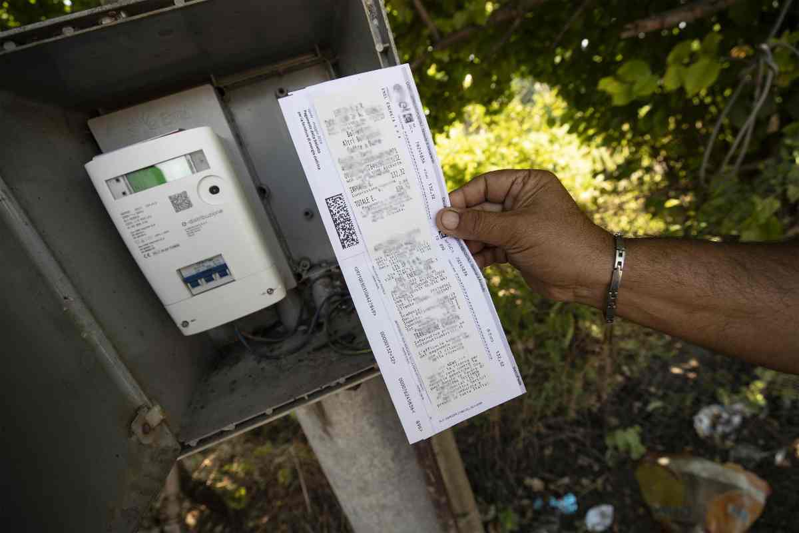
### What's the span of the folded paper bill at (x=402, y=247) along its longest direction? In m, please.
Around 0.272 m long.

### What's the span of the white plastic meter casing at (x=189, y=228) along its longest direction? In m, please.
Around 0.171 m long.

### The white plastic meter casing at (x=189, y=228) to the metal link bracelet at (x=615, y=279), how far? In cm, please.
36.0 cm

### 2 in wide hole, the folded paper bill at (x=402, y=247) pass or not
No

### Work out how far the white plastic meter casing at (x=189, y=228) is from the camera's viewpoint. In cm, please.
About 39.8 cm from the camera.

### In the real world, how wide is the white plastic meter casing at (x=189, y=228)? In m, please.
Maybe 0.108 m.

